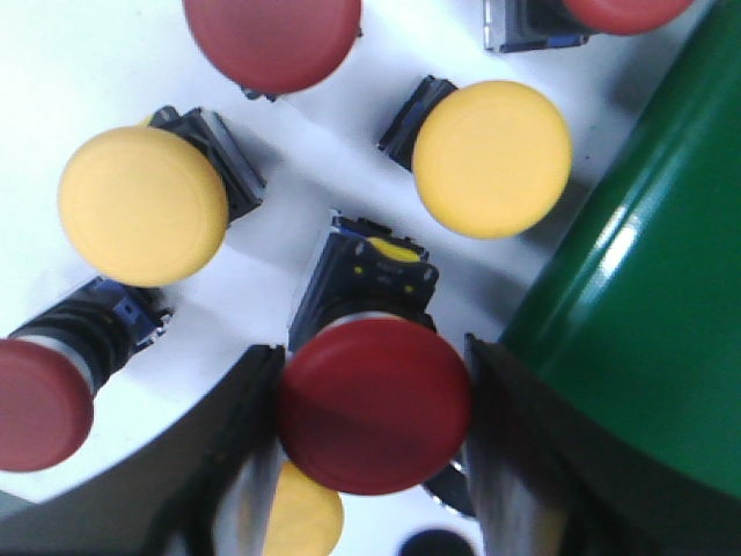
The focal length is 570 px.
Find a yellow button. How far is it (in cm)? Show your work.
Pixel: (492, 150)
Opposite edges: (416, 179), (570, 140)
Size in pixels = sqrt((570 - 416)**2 + (179 - 140)**2) = 159 px
Physical size ~ 3.8 cm
Depth = focal length * physical size / size in pixels = 570 * 3.8 / 159 = 13.6 cm
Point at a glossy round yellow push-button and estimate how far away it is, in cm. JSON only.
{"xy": [307, 514], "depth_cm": 15.9}
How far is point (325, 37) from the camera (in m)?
0.126
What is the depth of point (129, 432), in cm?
23.3
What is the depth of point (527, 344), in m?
0.160
